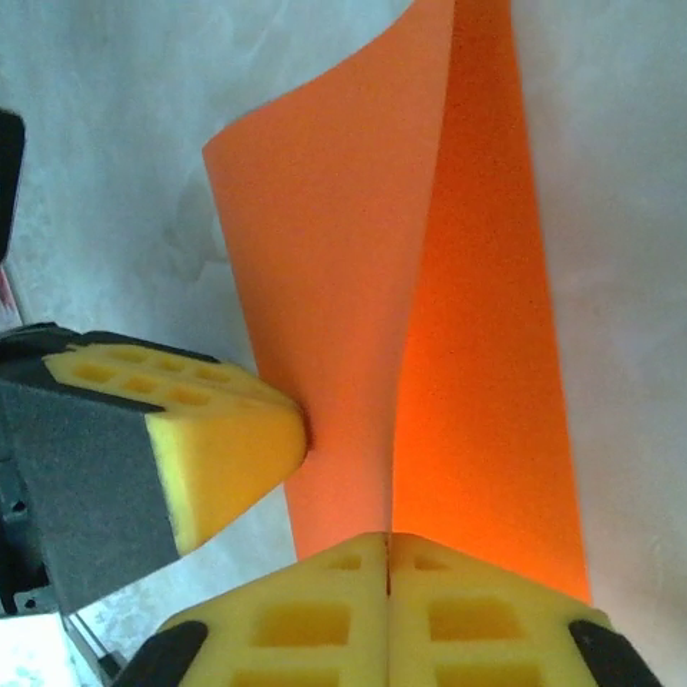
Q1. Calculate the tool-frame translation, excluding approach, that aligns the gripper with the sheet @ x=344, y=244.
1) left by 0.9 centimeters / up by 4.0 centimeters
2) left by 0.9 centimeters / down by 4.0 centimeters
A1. 1

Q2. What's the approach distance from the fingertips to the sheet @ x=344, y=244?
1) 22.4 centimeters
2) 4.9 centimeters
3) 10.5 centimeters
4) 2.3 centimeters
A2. 2

